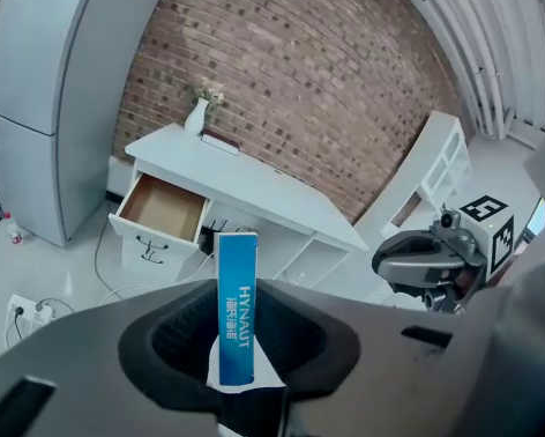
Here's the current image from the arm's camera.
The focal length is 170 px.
nearer the camera, the drawer near 163,206 or the point at 370,127 ... the drawer near 163,206
nearer the camera, the point at 346,141 or the point at 353,213 ... the point at 346,141
nearer the camera, the point at 189,102 or the point at 268,131 ... the point at 189,102
distance from camera to the point at 97,155 ... 69.6 centimetres
the drawer near 163,206 to the point at 353,213 dist ... 176.2 centimetres
